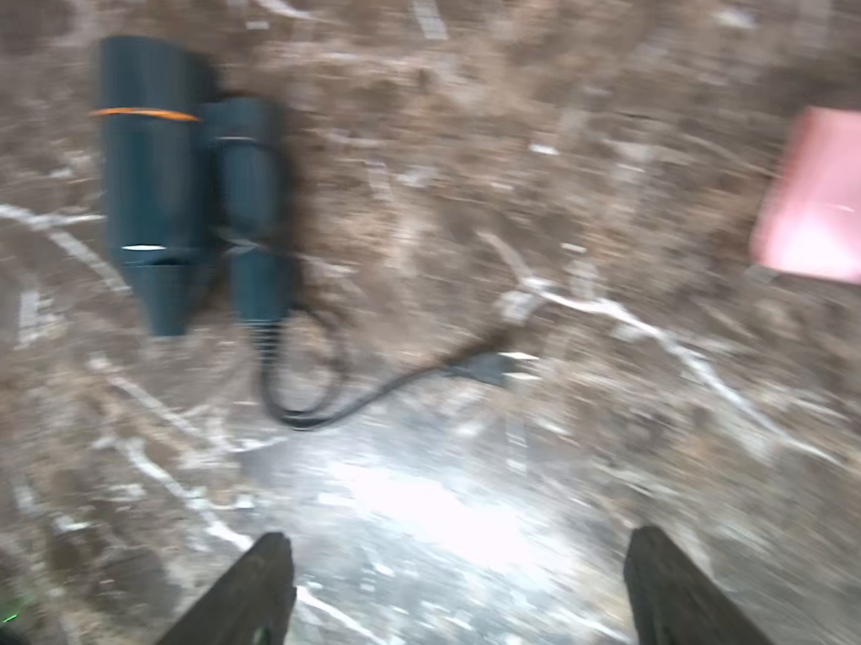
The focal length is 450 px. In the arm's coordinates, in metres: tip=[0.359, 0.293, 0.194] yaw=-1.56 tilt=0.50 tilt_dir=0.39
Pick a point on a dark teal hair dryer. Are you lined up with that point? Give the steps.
Dark teal hair dryer: at (157, 83)
Where the gripper would land: (522, 388)
Error right in the image ≈ -0.202 m
Error up in the image ≈ 0.163 m
Image right, in the arm's axes = (cos(yaw), sin(yaw)) = (cos(-1.56), sin(-1.56)) = (0.011, -1.000)
Image up, in the arm's axes = (-sin(yaw), cos(yaw)) = (1.000, 0.011)
Move = error right · image right + error up · image up = -0.202 · (0.011, -1.000) + 0.163 · (1.000, 0.011) = (0.161, 0.204) m
New position = tip + move = (0.359, 0.293) + (0.161, 0.204) = (0.520, 0.497) m
Length of the move = √(0.161² + 0.204²) = 0.260 m
Lined up (within 0.02 m)? 0.260 ≥ 0.02, so no
